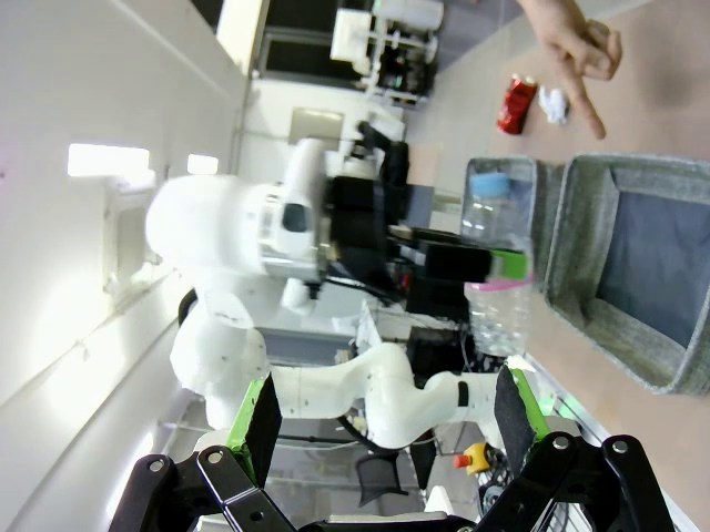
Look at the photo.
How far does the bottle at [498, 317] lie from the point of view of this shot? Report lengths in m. Looks like 0.352 m.
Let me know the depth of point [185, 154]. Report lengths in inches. Approximately 135.4 in.
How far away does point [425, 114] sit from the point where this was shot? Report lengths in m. Its depth is about 4.703 m.
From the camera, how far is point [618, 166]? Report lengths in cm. Estimated at 44.4 cm.
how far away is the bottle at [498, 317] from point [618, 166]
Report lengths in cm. roughly 30.0 cm
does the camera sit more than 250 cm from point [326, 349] yes
